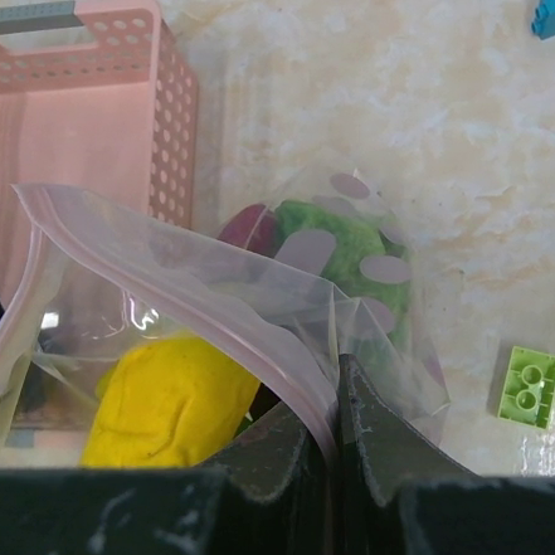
Operator: If this photo were cropped to just its left half, would most of the basket seen at 72,115 survive the crop?
Robot: yes
Operator: In photo terms, if a rope tied to the basket seen at 72,115 is pulled leftwards, does the basket seen at 72,115 move away from the centre or toward the centre?
Robot: away from the centre
